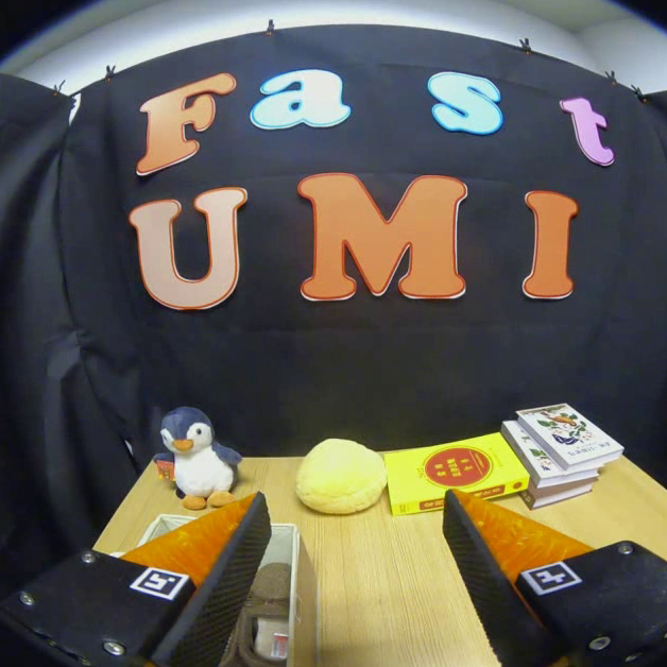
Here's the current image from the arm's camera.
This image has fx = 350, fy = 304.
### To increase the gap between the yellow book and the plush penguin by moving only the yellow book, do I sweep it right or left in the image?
right

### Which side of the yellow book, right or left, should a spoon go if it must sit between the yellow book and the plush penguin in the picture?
left

